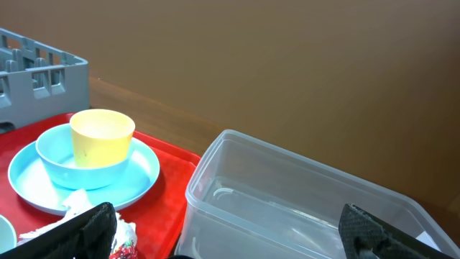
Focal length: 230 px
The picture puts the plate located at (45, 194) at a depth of 28 cm.
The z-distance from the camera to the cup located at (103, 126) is 30 cm.
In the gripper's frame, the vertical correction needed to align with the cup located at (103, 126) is 5 cm down.
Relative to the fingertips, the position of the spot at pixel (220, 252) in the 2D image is lower.
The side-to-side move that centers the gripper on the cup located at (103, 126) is 17 cm left.
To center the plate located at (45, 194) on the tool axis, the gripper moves 22 cm left and 12 cm down.
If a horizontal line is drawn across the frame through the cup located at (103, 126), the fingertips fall below it.
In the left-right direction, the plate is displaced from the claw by 22 cm left.
